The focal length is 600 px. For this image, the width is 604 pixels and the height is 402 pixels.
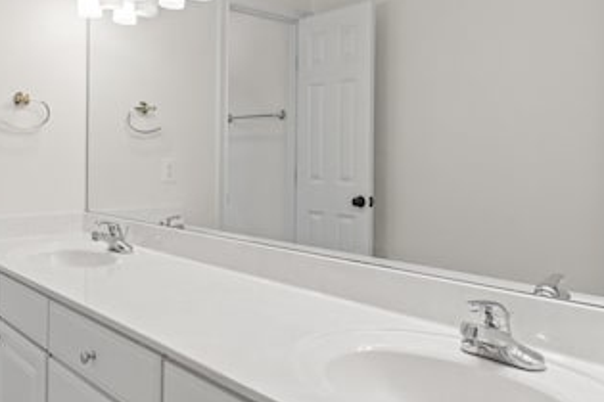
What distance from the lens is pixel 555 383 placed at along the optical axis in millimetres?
969

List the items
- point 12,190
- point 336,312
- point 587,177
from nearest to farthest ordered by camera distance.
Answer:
point 587,177 → point 336,312 → point 12,190

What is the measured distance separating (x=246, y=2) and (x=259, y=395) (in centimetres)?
127

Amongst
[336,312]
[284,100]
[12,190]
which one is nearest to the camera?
[336,312]

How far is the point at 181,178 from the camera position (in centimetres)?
210

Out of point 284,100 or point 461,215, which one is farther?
point 284,100

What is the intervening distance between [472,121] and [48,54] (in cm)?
186

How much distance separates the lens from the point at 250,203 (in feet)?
5.98

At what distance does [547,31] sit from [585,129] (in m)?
0.20

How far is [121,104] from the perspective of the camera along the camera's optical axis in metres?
2.36

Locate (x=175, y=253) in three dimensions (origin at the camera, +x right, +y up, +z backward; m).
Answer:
(-0.44, -0.18, -2.06)

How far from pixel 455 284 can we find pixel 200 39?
1.21m

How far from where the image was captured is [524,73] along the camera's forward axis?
1.21 meters

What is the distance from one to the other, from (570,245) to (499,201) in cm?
16

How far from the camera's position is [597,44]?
1.12m

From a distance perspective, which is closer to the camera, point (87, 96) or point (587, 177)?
point (587, 177)

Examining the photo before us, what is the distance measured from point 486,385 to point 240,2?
51.1 inches

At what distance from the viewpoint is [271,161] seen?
173cm

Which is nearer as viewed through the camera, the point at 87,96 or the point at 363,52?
the point at 363,52

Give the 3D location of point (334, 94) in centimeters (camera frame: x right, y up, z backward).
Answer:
(8, 27, -152)

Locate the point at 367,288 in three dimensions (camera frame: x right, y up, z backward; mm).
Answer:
(150, -204, -1453)

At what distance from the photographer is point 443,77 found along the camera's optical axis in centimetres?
133

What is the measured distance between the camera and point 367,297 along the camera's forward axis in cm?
145
